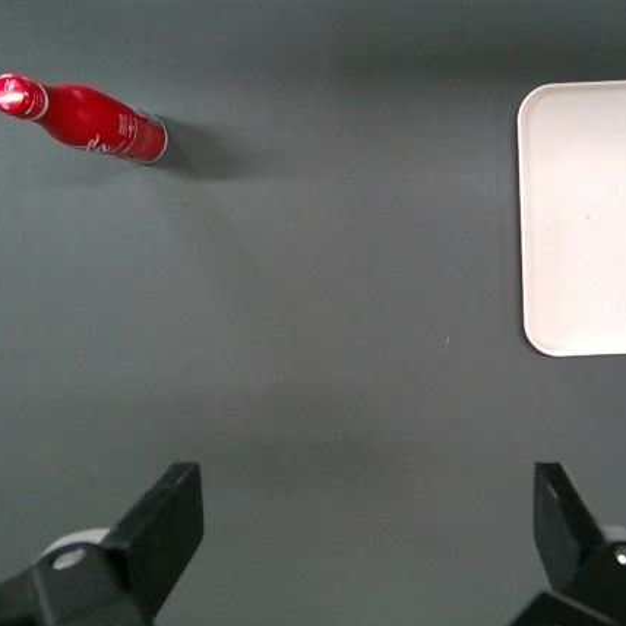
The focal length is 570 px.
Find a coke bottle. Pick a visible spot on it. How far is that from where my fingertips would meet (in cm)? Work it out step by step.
Where the fingertips would meet: at (361, 472), depth ≈ 15.5 cm
Coke bottle: at (94, 122), depth ≈ 45.1 cm
Ahead = object depth - fingertip depth = 45.1 - 15.5 = 29.6 cm
Right of the fingertips ≈ -23.4 cm
Down from the fingertips ≈ -18.0 cm
Total distance = √(ahead² + right² + down²) = √(29.6² + (-23.4)² + (-18.0)²) = 41.8 cm
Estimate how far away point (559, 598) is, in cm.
7.9
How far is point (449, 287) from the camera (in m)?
0.56
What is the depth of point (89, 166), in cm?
56.4
